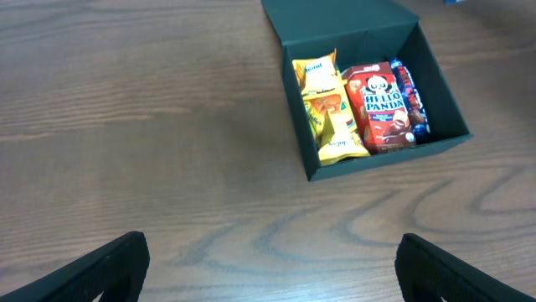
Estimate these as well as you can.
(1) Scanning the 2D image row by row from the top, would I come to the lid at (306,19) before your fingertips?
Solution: yes
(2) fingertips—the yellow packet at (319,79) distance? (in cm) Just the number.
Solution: 31.7
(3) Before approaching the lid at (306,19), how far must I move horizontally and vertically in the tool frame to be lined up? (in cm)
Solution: right by 5.4 / up by 7.0
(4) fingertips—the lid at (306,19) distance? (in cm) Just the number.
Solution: 39.4
